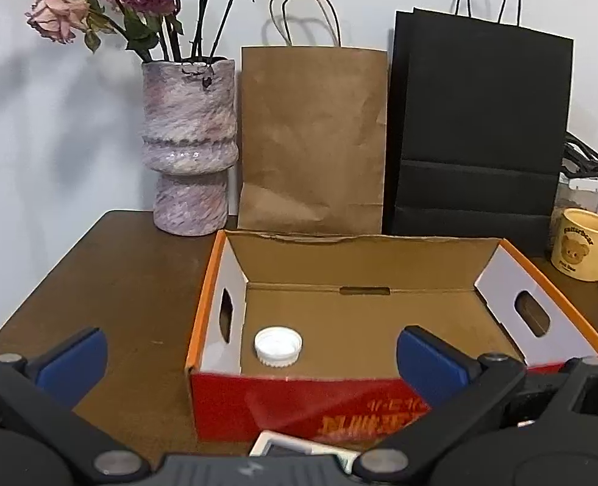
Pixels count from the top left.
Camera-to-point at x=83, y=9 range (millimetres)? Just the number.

417

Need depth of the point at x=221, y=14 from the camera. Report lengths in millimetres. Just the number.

595

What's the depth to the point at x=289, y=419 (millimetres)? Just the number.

293

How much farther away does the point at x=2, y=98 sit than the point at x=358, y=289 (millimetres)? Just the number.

115

